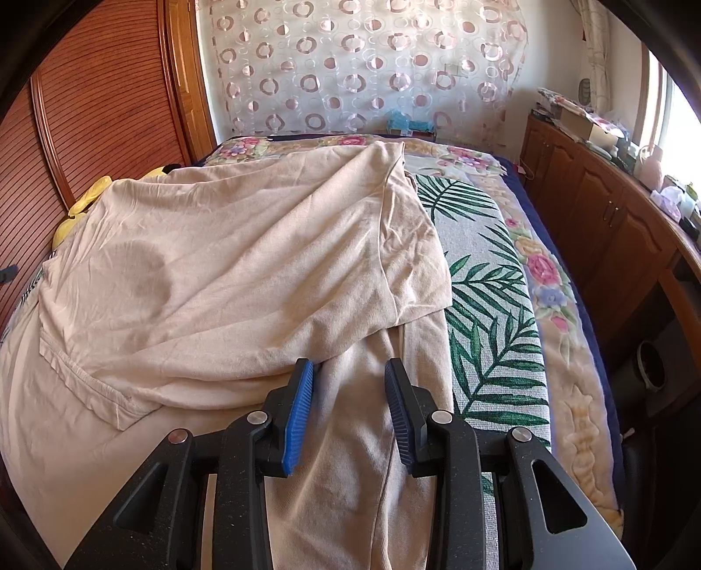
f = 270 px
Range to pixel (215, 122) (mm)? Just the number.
1701
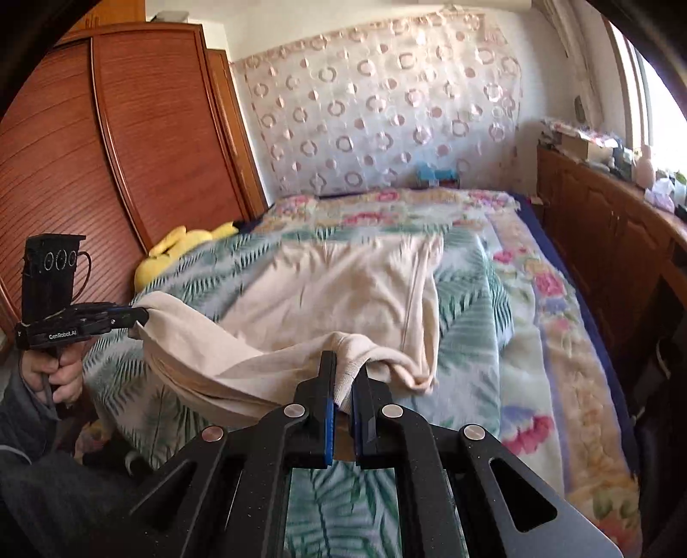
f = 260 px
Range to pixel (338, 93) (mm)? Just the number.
1665
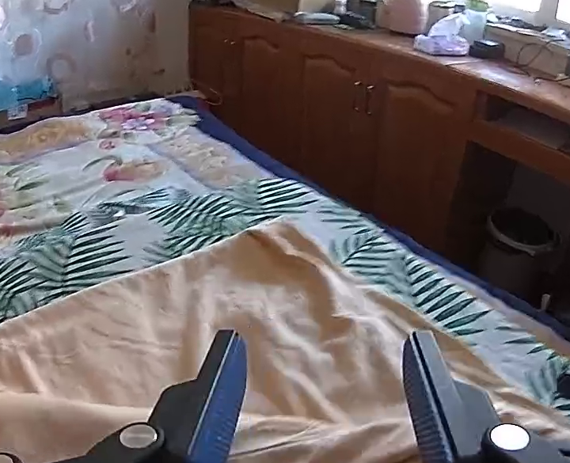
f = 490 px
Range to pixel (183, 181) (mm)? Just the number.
1110
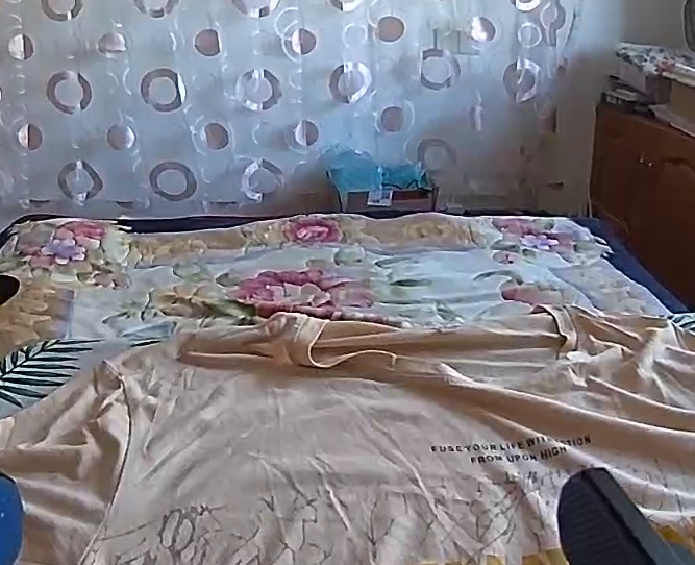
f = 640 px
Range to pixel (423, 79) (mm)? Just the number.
2138
